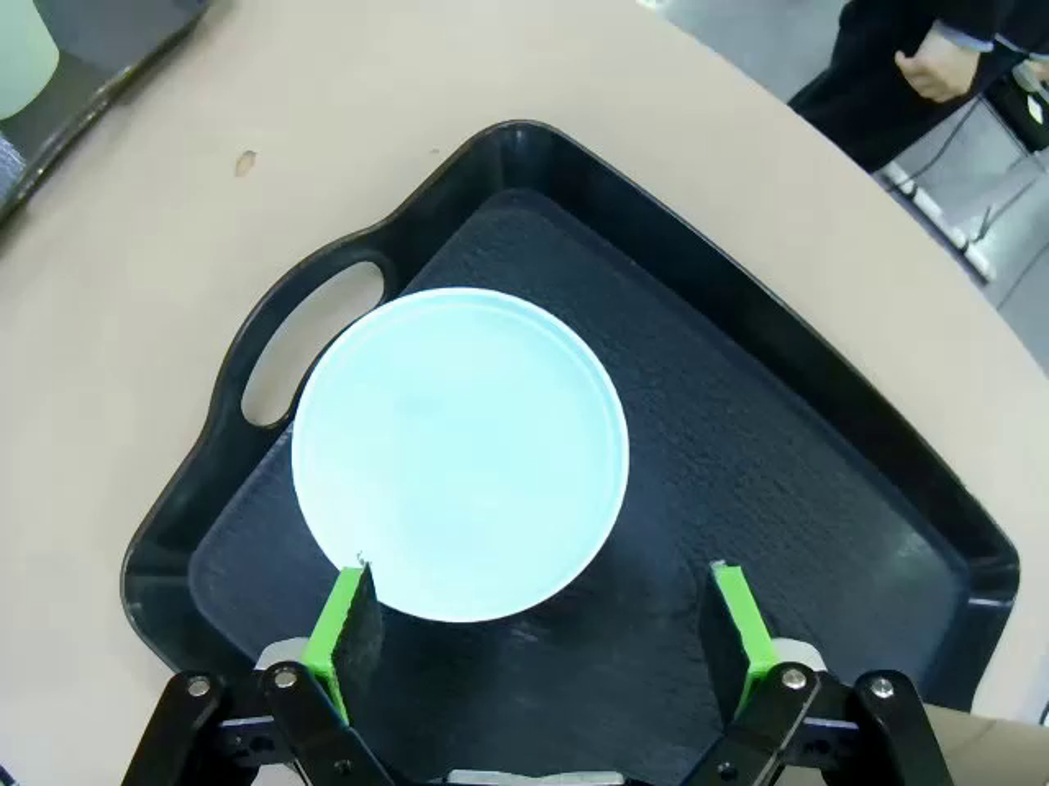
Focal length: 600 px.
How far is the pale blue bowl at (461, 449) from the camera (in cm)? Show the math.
True span ≈ 11.2 cm
Opposite edges: (326, 352), (595, 554)
Span in the image = √((595 − 326)² + (554 − 352)²) = 336 px
Distance = focal length × true span / span in the image = 600 × 11.2 / 336 = 20.0 cm
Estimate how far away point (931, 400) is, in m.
0.29
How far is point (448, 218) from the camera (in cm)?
25.7
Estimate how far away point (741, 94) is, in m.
0.31
